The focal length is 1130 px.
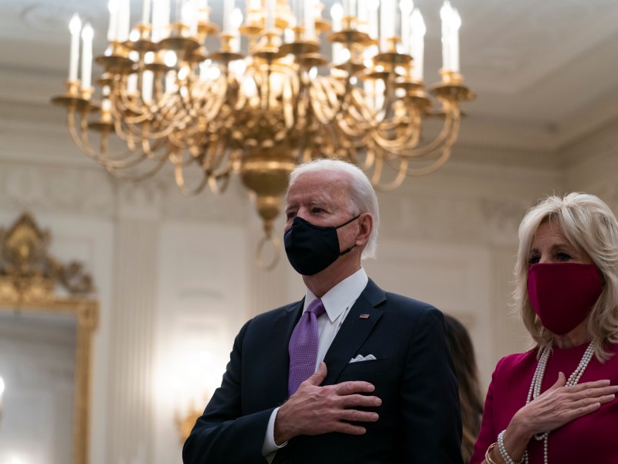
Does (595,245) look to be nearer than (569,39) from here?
Yes

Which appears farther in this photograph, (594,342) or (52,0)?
(52,0)

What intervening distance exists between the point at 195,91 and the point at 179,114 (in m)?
0.19

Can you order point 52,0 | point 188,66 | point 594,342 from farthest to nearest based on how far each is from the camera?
1. point 52,0
2. point 188,66
3. point 594,342

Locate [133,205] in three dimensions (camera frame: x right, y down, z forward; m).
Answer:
(-1.38, -0.21, 8.84)

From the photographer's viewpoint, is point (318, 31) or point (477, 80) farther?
point (477, 80)

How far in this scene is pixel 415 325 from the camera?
275 centimetres

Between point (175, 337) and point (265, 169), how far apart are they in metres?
3.37

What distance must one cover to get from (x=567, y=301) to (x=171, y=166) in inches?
264

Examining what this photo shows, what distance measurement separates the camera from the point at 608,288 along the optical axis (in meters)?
2.56

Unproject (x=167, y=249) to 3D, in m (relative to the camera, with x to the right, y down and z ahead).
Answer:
(-1.11, 0.14, 8.83)

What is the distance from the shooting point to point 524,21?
783 cm

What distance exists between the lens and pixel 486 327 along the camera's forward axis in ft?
31.0

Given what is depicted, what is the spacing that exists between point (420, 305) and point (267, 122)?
283cm

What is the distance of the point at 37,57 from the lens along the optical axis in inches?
325

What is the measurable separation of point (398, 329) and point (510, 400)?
32cm

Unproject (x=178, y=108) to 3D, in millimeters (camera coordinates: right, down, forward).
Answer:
(-645, -611, 5589)

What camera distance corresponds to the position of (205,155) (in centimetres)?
594

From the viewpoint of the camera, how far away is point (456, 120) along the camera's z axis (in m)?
5.71

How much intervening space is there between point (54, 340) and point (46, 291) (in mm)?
380

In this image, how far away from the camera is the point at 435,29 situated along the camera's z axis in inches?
305

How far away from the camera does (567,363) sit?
261cm

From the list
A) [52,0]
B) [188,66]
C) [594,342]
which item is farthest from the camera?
[52,0]
